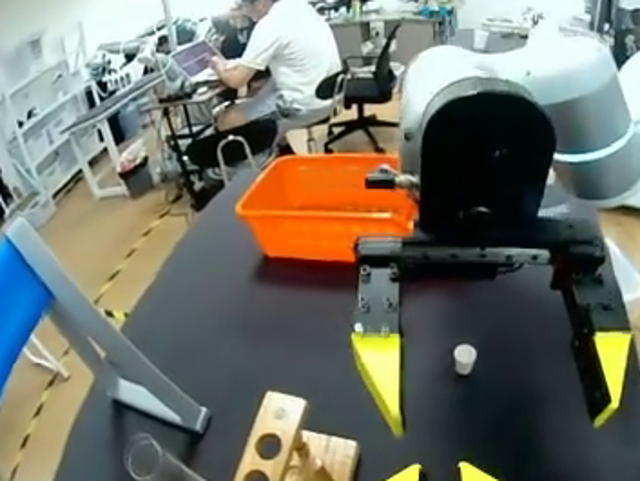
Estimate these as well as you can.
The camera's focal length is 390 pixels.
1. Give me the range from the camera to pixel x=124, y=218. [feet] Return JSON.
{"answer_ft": 8.6}
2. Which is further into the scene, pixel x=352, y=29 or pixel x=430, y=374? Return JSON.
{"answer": "pixel x=352, y=29"}
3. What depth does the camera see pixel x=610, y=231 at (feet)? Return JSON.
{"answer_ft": 5.0}
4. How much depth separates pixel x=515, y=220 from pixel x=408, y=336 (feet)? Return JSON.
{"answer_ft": 0.7}
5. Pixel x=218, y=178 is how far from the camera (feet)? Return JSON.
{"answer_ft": 4.6}
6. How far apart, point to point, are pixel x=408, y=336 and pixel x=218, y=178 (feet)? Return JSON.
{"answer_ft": 3.8}
